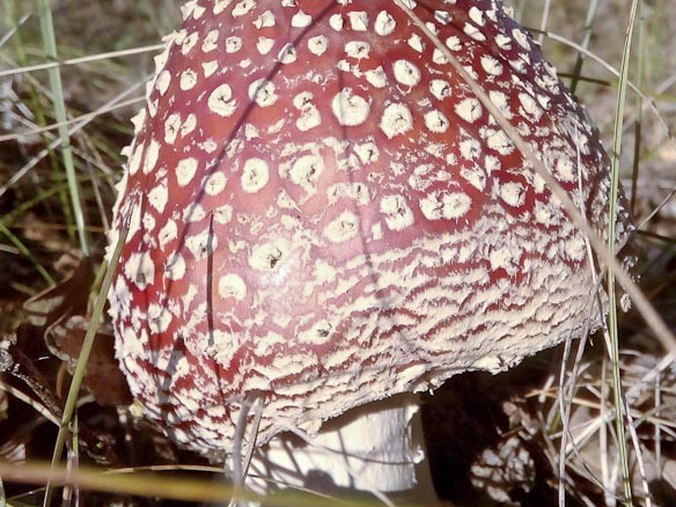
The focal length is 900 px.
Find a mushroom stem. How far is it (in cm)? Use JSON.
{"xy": [350, 452], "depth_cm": 16.2}
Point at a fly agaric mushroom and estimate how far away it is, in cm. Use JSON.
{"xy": [344, 195], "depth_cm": 13.3}
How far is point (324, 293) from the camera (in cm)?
13.1
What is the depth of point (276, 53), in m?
0.14
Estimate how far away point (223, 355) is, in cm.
13.5
